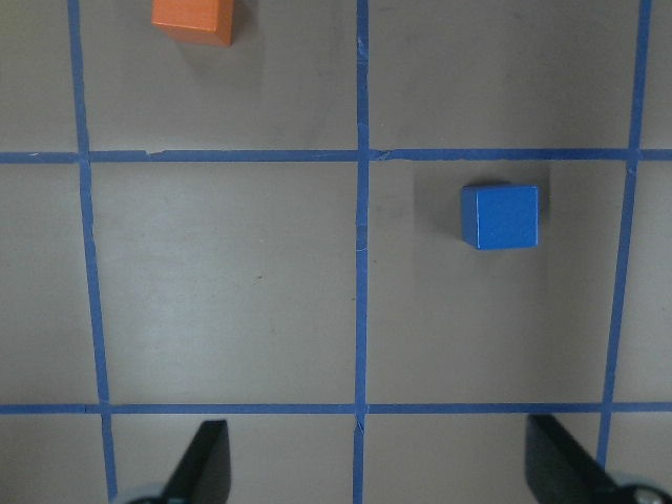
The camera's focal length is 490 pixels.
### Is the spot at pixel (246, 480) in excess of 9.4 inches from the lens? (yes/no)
yes

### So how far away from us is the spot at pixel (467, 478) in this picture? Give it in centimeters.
It's roughly 48.1 centimeters from the lens.

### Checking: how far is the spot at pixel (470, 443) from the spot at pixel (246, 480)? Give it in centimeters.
Just about 22.5 centimeters.

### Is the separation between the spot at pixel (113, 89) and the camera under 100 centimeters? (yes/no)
yes

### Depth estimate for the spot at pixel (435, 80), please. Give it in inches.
16.4 inches.

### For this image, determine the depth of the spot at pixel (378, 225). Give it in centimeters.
Somewhere near 43.8 centimeters.

